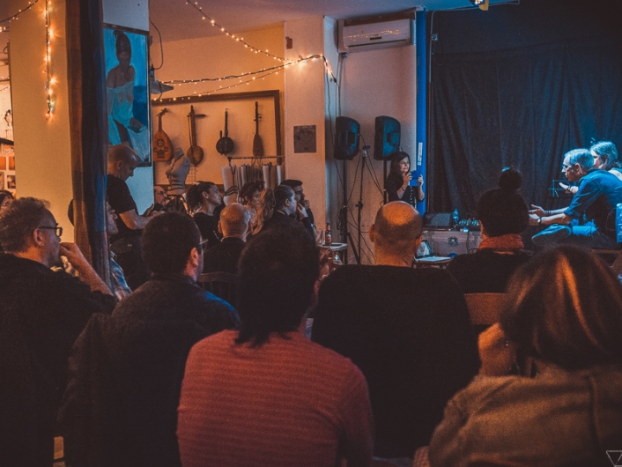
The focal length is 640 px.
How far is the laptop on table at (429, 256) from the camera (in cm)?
606.2
